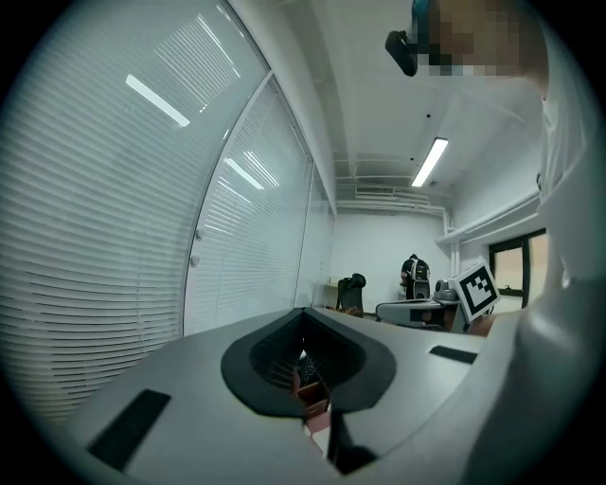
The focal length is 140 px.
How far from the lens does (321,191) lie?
2116 millimetres

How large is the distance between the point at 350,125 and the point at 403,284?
3343mm

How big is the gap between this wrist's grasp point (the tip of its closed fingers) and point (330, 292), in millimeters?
3487

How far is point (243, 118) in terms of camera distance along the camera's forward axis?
1.813 feet

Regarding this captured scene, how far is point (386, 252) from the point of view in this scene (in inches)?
128.54

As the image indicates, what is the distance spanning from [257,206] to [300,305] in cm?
124.9

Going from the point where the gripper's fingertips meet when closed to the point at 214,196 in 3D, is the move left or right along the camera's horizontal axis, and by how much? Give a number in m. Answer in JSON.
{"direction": "left", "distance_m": 0.358}

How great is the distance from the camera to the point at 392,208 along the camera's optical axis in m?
3.154

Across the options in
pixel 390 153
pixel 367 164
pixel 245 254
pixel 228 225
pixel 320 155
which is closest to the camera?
pixel 228 225

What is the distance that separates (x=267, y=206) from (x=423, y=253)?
3928 mm

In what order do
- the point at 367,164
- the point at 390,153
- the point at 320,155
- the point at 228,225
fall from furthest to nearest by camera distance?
the point at 367,164
the point at 390,153
the point at 320,155
the point at 228,225

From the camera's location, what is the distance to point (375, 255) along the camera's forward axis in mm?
3334

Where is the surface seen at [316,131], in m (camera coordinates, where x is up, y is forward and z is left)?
(1.434, 1.596, -0.194)

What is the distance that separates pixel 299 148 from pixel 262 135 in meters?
0.623

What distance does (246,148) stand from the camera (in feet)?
2.077

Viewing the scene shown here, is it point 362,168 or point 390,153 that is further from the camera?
point 362,168

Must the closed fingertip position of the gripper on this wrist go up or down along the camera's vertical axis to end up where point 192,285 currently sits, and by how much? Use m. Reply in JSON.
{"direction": "down", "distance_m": 0.106}

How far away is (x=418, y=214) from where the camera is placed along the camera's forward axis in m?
3.169

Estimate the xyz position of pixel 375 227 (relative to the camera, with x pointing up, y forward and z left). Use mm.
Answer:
(341, 3466, -1908)

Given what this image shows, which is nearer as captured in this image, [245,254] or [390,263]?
[245,254]

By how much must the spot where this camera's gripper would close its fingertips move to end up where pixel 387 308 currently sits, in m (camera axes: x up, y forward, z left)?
(-0.050, 0.078, -0.124)

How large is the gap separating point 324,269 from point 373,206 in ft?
6.569

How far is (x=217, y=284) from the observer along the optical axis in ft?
1.828

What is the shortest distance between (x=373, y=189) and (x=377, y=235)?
1164 millimetres

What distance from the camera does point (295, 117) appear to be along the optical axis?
3.418 feet

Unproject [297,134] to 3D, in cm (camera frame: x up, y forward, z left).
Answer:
(101.2, 118.3, 3.8)
